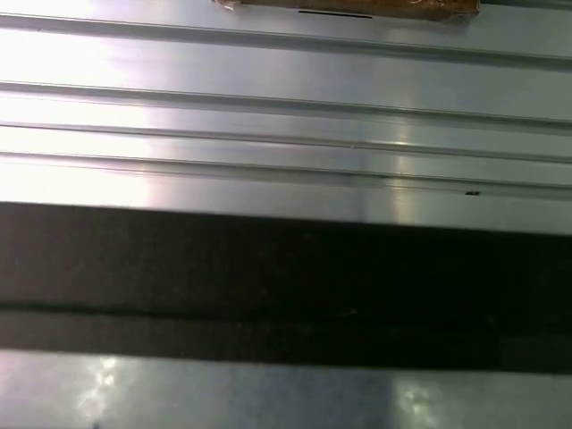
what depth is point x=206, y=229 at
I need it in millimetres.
211
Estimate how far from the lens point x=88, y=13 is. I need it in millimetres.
204
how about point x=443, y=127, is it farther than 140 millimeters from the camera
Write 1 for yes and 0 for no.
1
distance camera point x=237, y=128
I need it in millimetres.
208
